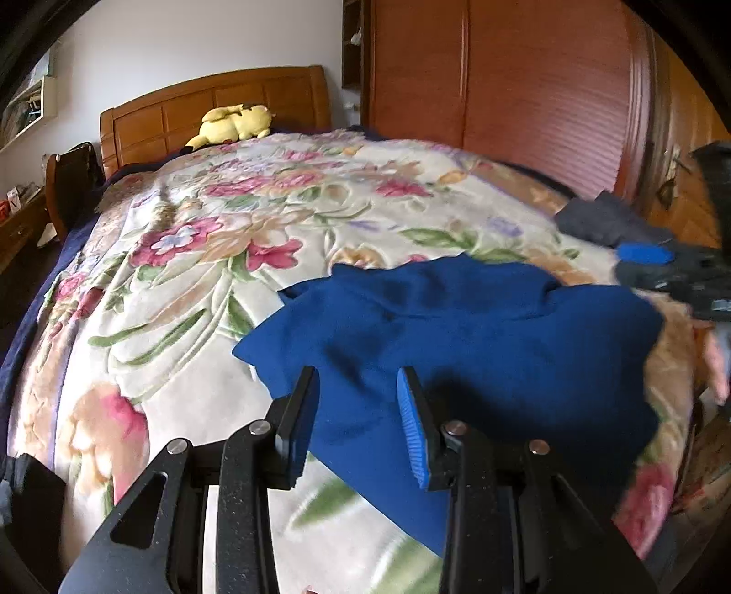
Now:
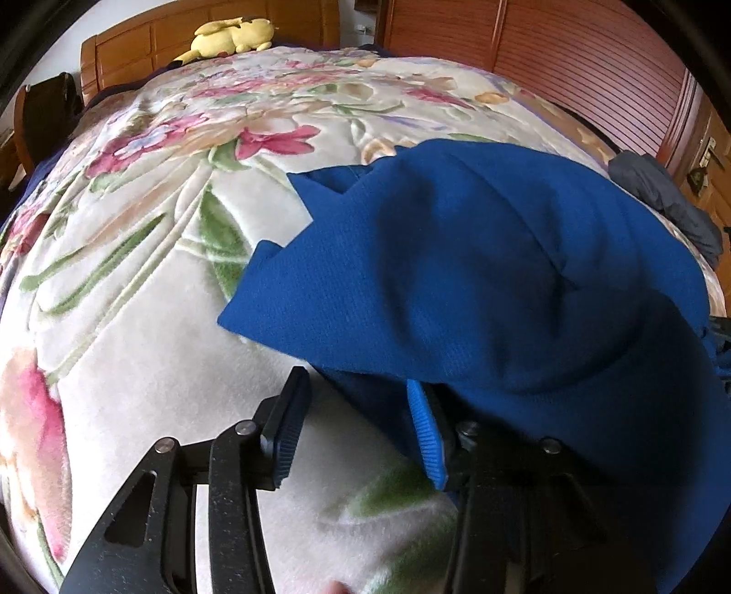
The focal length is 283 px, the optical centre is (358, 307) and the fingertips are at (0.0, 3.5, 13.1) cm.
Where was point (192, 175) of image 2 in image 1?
[219, 281]
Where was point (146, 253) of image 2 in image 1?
[197, 334]
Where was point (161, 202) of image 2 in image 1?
[201, 299]
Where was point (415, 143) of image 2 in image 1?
[369, 249]
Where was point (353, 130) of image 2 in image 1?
[326, 242]
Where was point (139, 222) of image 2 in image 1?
[187, 312]
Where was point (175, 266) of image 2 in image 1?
[216, 342]
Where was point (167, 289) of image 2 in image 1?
[213, 354]
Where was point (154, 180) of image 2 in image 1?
[191, 280]
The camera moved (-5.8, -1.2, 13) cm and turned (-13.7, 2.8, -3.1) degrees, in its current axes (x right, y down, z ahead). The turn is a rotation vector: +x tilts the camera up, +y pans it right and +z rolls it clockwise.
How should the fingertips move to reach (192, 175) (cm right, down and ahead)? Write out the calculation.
Same point in image 1: (219, 281)
Lens distortion: too large to triangulate
Depth ≈ 20.5 cm
Right of the camera ≈ -15.1 cm
Down from the camera ≈ -12.1 cm
From the fingertips = (right, down, depth) − fingertips = (-15.1, -12.1, 20.5) − (0.0, 3.5, 13.1) = (-15.1, -15.6, 7.4) cm
Between the fingers? no
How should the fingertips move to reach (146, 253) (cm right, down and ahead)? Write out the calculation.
Same point in image 1: (197, 334)
Lens distortion: too large to triangulate
Depth ≈ 15.0 cm
Right of the camera ≈ -14.4 cm
Down from the camera ≈ -3.7 cm
From the fingertips = (right, down, depth) − fingertips = (-14.4, -3.7, 15.0) − (0.0, 3.5, 13.1) = (-14.4, -7.2, 1.9) cm
Between the fingers? no
